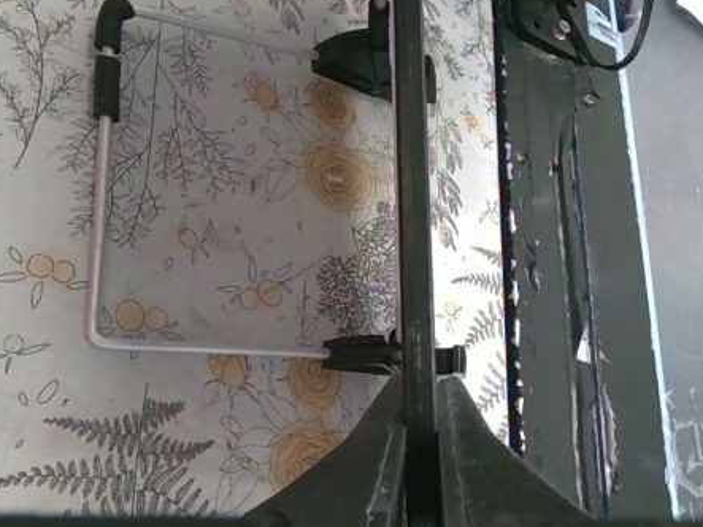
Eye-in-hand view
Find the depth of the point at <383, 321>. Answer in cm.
33.8

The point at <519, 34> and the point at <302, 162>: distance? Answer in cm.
21.2

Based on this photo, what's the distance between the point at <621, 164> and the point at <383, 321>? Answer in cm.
25.0

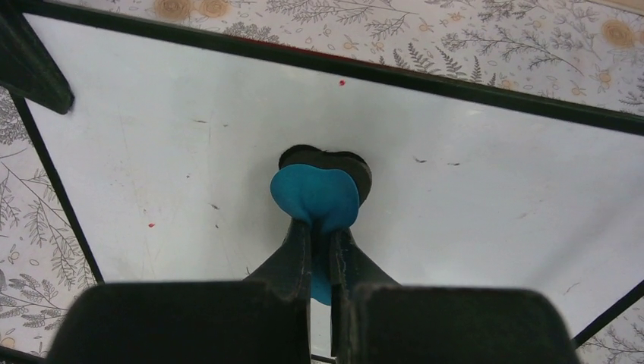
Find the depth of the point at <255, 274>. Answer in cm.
8.3

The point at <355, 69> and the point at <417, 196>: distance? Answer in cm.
6.1

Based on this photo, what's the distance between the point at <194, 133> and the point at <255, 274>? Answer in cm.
8.2

